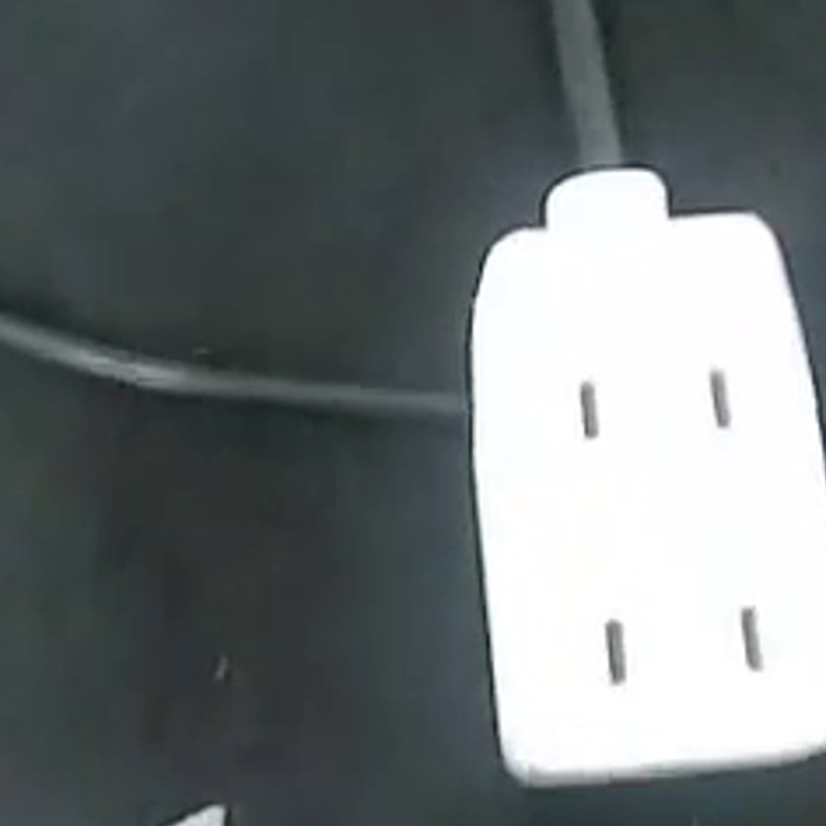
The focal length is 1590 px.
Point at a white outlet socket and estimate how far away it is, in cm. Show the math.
Position in the image: (659, 509)
Endpoints: (477, 489), (825, 453)
Apparent size = sqrt((825 - 477)^2 + (489 - 453)^2) = 350 px
True size ≈ 3.1 cm
Depth = focal length * true size / apparent size = 1590 * 3.1 / 350 = 14.1 cm
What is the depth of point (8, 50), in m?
0.168
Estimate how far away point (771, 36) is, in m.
0.167
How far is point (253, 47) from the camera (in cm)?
16.7
